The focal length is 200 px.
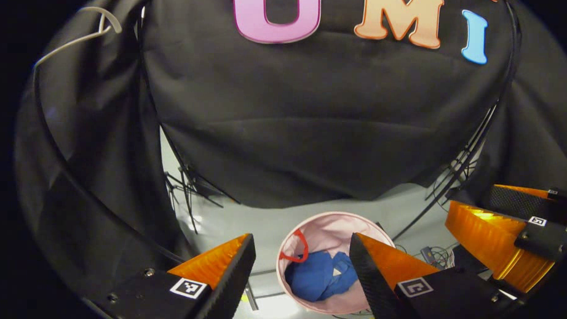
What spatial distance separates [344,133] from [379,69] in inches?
11.59

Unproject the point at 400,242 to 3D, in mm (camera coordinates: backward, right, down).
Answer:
(-867, 645, 538)

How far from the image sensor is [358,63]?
19.92 inches

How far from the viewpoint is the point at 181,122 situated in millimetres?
661

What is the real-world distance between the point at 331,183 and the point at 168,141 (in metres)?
0.77

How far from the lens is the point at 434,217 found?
918 mm

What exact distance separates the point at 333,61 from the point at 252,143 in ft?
1.42

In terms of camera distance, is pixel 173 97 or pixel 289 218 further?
pixel 289 218

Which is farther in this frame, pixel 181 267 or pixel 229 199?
pixel 229 199

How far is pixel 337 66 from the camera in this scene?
0.52m

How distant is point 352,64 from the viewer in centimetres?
51.1

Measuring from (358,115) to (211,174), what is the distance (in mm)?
706

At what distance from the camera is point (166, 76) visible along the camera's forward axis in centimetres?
54.3

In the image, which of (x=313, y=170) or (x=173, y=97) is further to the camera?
(x=313, y=170)

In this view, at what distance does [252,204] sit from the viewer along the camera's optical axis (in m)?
1.07

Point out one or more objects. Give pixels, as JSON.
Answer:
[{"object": "hamper", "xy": [333, 230]}]

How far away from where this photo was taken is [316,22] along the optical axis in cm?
43.6

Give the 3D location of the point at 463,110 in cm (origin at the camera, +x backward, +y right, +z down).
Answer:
(-51.2, 71.3, -22.8)
